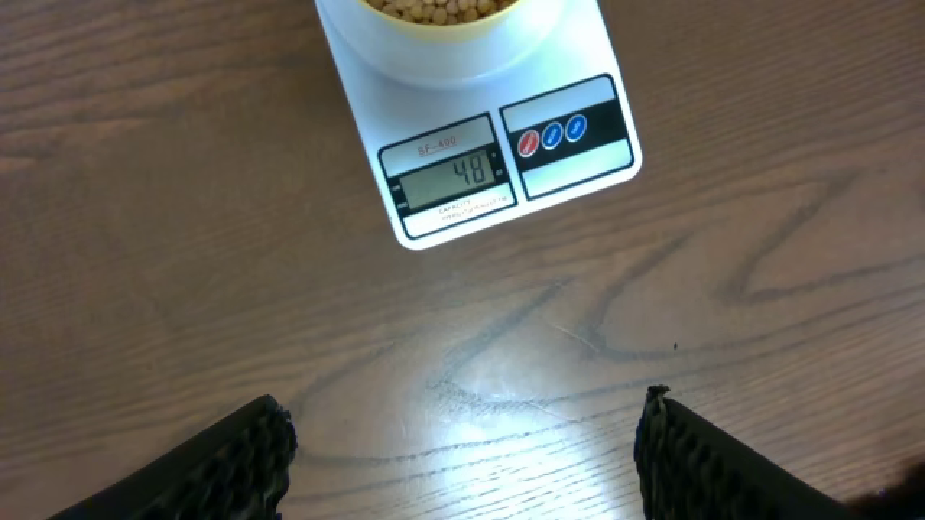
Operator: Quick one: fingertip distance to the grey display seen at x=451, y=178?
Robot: 7.6 inches.
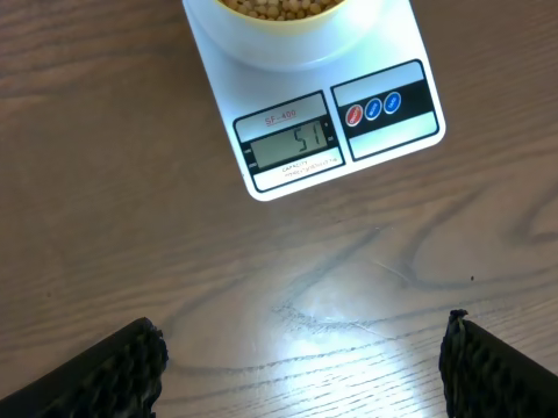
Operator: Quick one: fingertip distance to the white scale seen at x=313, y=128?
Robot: 7.8 inches.
